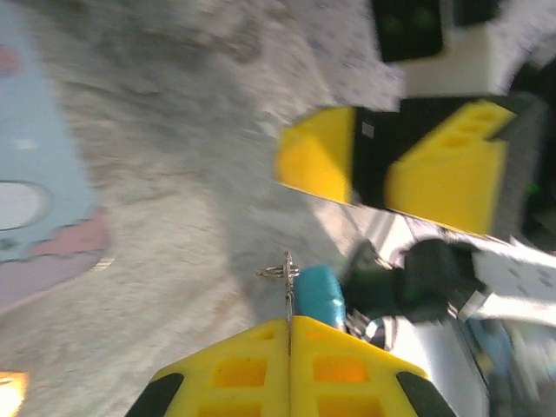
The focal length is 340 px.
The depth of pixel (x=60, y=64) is 0.234 metres.
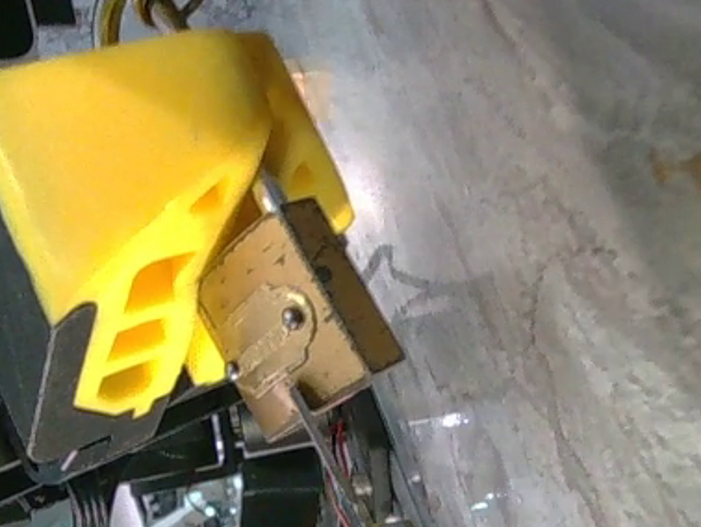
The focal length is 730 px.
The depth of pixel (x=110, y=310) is 0.098 metres.
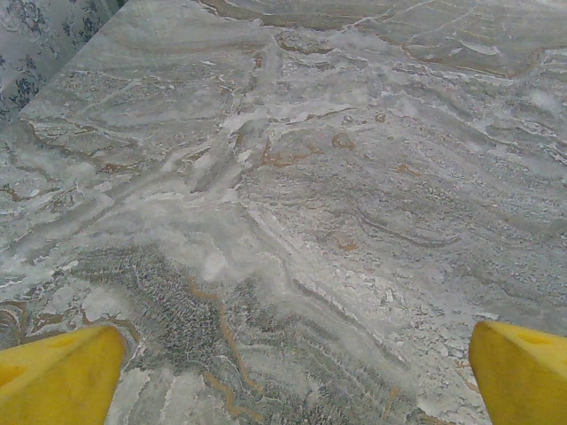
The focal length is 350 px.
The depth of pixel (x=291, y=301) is 0.157 metres.
